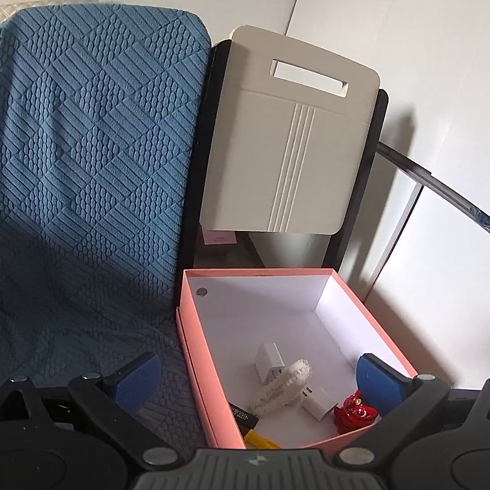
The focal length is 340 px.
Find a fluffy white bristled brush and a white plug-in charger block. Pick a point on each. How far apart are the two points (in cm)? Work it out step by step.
Fluffy white bristled brush: pixel (282, 385), depth ≈ 47.9 cm
White plug-in charger block: pixel (268, 358), depth ≈ 51.4 cm
Difference across the image ≈ 3.9 cm
Depth difference = 51.4 - 47.9 = 3.5 cm
Straight-line distance = √(difference across the image² + depth difference²) = √(3.9² + 3.5²) = 5.2 cm
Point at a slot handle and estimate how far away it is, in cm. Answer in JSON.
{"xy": [309, 78], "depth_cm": 47.6}
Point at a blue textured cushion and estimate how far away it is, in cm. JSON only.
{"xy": [82, 178], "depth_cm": 42.9}
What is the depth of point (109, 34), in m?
0.332
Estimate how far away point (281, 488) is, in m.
0.052
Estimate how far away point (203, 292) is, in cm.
57.1
